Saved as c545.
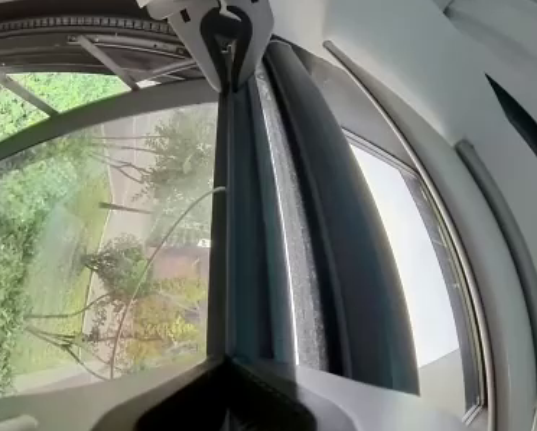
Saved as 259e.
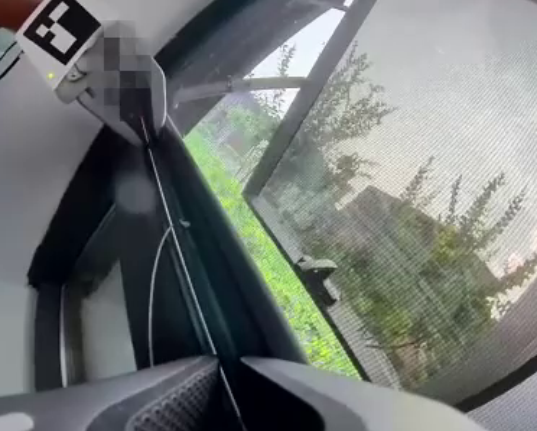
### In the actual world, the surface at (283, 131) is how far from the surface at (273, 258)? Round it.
13 inches.

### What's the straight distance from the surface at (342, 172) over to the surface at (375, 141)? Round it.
4 inches.

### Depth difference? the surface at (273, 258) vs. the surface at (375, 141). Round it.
4 inches.

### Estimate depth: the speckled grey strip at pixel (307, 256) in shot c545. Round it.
6 inches.

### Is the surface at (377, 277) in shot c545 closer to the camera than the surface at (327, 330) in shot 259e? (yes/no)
Yes.

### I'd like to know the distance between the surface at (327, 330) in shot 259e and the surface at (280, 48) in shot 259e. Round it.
24 inches.

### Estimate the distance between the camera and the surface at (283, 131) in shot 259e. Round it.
23 inches.

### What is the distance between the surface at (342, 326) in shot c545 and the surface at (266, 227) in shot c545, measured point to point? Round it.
3 inches.

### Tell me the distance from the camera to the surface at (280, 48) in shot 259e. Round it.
18 inches.

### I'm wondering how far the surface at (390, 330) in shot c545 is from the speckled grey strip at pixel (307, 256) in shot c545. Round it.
3 inches.

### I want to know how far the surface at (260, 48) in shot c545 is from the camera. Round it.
8 inches.

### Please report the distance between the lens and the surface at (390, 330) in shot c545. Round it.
4 inches.

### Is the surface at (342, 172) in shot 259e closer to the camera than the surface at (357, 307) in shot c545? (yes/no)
No.

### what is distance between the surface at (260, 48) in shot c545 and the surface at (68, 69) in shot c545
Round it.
17 inches.

